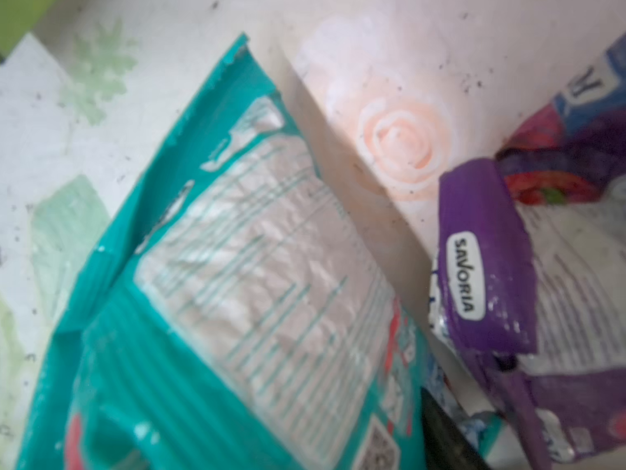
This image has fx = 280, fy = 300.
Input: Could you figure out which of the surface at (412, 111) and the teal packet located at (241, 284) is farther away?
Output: I'd go with the surface at (412, 111).
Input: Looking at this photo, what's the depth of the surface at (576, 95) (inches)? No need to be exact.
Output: It's roughly 3 in from the lens.
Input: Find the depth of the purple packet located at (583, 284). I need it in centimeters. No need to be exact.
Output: About 6 cm.
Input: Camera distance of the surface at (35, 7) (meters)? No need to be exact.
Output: Roughly 0.10 m from the viewpoint.
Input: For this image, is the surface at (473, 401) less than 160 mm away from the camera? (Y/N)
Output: Y
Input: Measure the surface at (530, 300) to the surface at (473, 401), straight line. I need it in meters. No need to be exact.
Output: It comes to 0.07 m.
